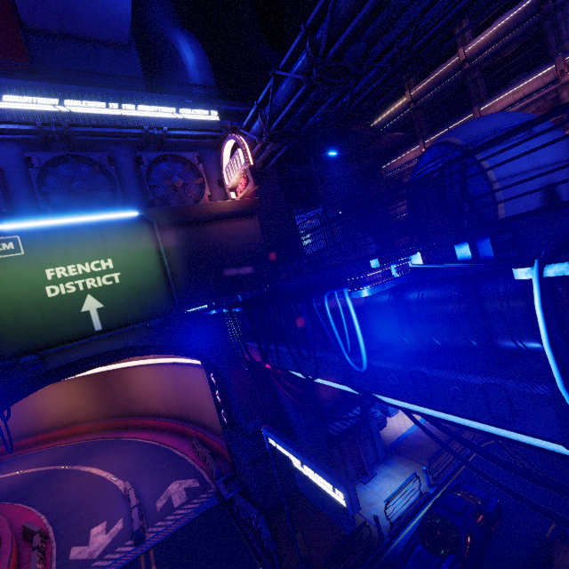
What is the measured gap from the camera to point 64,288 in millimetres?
12914

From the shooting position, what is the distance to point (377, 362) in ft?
24.4

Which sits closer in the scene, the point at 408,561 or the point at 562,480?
the point at 408,561

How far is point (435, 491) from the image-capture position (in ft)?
49.9

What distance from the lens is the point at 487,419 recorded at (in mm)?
5379

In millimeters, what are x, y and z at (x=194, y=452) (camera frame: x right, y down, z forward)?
(-8202, 15314, 25859)

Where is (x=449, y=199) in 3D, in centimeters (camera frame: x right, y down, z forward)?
(782, -402, 1348)

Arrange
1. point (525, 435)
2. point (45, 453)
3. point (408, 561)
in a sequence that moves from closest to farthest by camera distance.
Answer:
point (525, 435), point (408, 561), point (45, 453)

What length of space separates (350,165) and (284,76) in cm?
1586

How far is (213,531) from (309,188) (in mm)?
28853

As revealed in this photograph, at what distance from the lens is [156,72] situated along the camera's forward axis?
31469 mm

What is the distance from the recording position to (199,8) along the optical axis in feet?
117

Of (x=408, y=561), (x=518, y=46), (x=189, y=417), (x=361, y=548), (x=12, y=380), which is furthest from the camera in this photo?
(x=189, y=417)

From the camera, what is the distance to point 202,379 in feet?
82.2

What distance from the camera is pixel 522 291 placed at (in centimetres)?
464

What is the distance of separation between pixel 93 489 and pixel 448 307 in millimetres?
32524

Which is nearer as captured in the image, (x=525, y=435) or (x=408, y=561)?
(x=525, y=435)

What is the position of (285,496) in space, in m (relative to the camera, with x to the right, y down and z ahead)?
(0.06, 9.01, 12.09)

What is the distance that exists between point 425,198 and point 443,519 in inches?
546

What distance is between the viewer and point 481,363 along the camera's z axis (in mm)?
5676

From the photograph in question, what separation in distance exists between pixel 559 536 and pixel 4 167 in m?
30.9

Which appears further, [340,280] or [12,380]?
[12,380]

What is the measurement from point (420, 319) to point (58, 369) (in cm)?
1765
